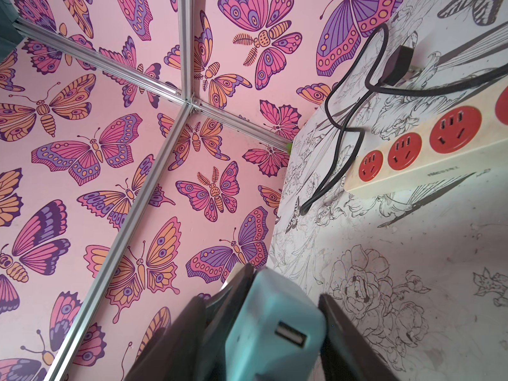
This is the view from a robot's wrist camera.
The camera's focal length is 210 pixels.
For the jaws to reach the black plug @ column 399, row 61, they need to travel 0.167m right, 0.099m up and 0.234m forward.
The distance separating the teal charger @ column 275, row 340 from the fingertips is 0.019m.
